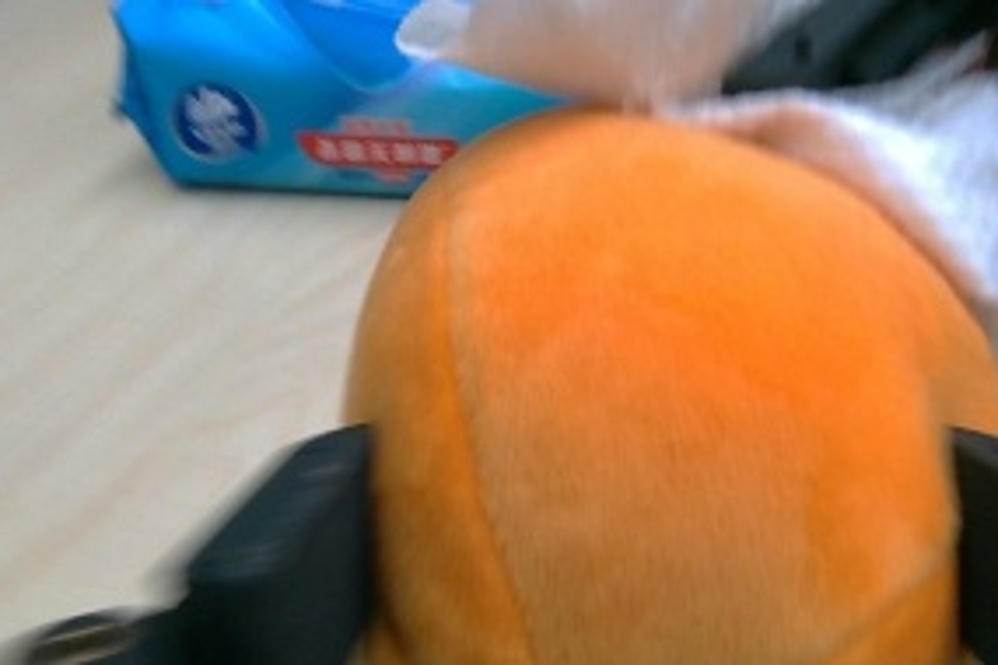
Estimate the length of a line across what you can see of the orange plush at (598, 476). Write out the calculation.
Real size ≈ 6.4 cm
Edges: (376, 476), (950, 476)
Size in the image = 950 − 376 = 574 px
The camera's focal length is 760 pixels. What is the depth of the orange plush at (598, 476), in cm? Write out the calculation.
Depth = focal length × real size ÷ size in the image = 760 × 6.4 ÷ 574 = 8.5 cm
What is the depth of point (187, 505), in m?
0.206
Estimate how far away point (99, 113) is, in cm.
35.8
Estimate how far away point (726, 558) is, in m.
0.073
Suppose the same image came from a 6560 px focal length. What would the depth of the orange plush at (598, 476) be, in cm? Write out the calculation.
Depth = focal length × real size ÷ size in the image = 6560 × 6.4 ÷ 574 = 73.1 cm
